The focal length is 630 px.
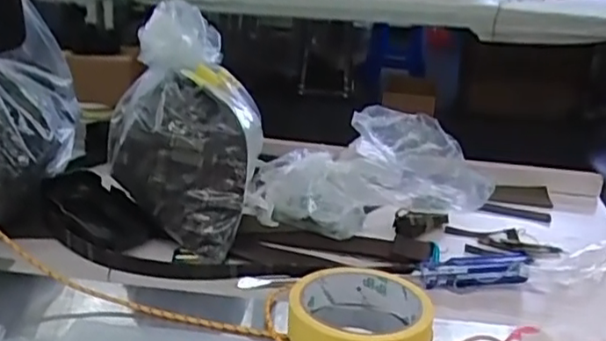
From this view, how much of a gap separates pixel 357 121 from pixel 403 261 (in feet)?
0.489

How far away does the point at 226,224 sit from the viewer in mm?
496

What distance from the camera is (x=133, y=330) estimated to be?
1.330 feet

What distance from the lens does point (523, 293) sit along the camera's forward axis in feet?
1.632

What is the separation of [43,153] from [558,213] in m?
0.493

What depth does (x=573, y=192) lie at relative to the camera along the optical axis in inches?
27.04

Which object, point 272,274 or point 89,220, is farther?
point 89,220

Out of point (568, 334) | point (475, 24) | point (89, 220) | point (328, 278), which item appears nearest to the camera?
point (328, 278)

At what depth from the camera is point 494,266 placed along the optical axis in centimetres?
49.9

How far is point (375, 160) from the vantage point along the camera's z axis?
564mm

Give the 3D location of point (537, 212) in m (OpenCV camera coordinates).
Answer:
(0.237, 0.042, 0.635)

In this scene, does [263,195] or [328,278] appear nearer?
[328,278]

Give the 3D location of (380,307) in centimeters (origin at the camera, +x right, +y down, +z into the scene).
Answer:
(5.6, 9.8, 45.0)

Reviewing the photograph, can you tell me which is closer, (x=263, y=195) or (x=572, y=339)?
(x=572, y=339)

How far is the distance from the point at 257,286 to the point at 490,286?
0.602 feet

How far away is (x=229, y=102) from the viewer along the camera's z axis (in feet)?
1.722

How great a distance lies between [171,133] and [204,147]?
0.027m

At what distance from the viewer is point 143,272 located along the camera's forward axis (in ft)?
1.580

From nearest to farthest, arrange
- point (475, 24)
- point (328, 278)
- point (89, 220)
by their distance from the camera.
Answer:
point (328, 278), point (89, 220), point (475, 24)

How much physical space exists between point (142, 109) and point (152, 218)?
9.0 cm

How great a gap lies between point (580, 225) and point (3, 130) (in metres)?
0.534

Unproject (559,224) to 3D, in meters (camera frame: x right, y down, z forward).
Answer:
(0.252, 0.053, 0.617)

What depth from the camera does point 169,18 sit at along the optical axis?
1.730 ft
